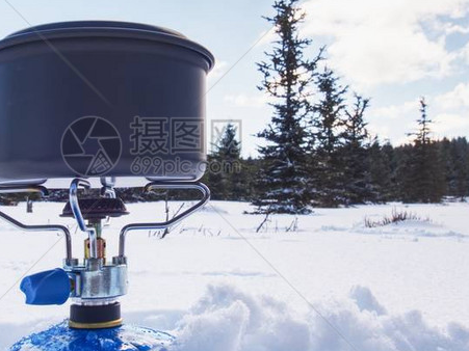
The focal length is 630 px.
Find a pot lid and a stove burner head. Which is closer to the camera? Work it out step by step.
Pot lid: pixel (95, 31), depth: about 38.1 cm
Stove burner head: pixel (97, 208), depth: about 43.9 cm
Comparison: 38.1 < 43.9
Answer: pot lid
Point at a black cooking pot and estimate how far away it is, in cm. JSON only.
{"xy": [73, 105], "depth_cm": 37.6}
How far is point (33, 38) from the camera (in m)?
0.386
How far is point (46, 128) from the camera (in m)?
0.378
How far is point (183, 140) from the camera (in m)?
0.399
